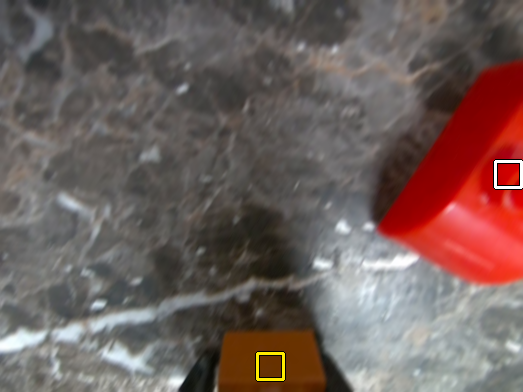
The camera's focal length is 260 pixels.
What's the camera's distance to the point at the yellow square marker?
3.1 inches or so.
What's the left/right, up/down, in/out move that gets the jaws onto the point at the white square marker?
2.0 inches right, 2.8 inches up and 0.5 inches back in the gripper frame.
